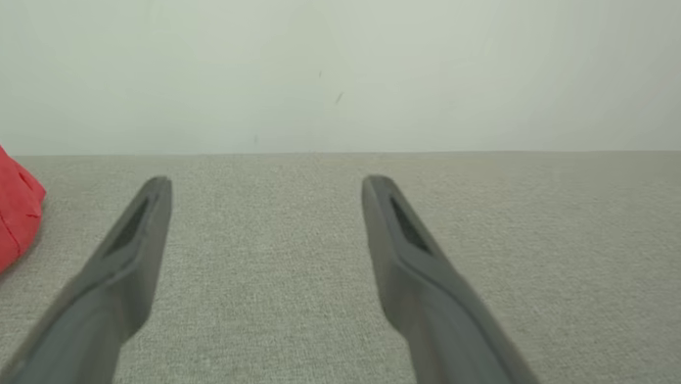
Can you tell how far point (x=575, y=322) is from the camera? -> 28.8 cm or so.
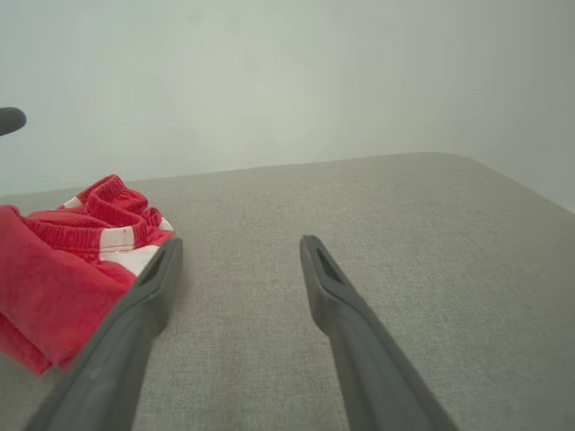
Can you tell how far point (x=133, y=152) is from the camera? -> 66.3 cm or so.
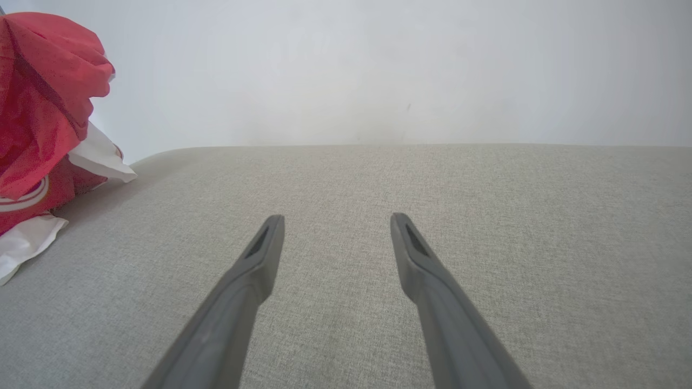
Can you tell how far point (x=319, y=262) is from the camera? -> 19.8 cm or so.
